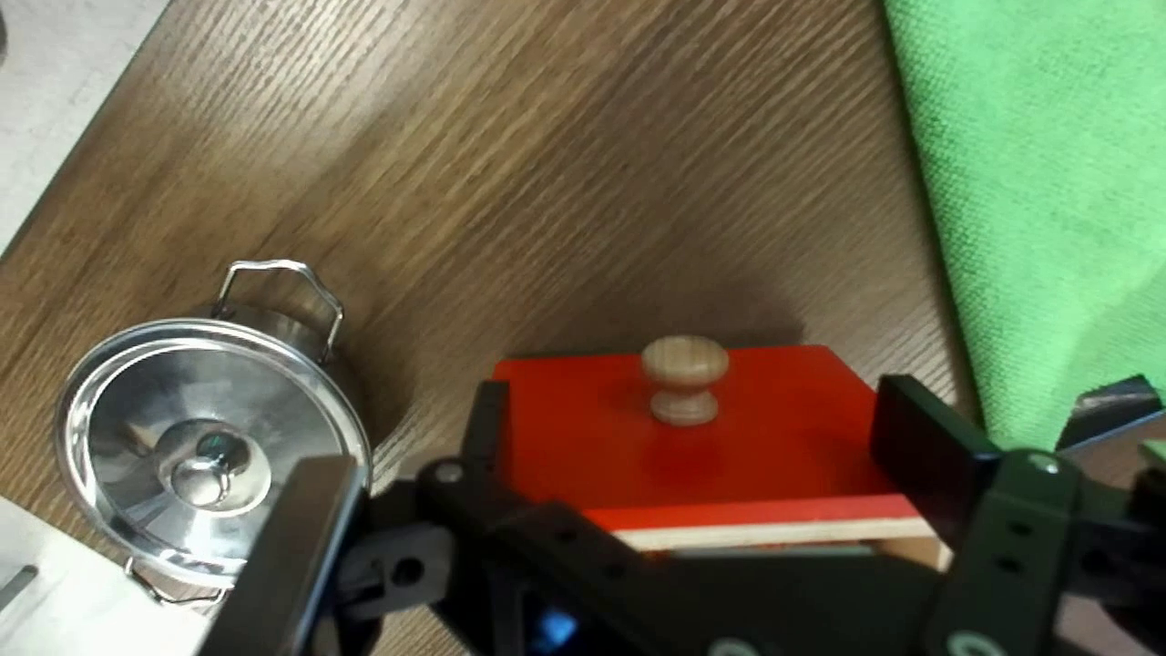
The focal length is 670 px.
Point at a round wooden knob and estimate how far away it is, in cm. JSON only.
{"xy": [686, 361], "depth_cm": 18.3}
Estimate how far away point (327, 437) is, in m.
0.225
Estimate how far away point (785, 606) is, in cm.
8.6
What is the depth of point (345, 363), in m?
0.236
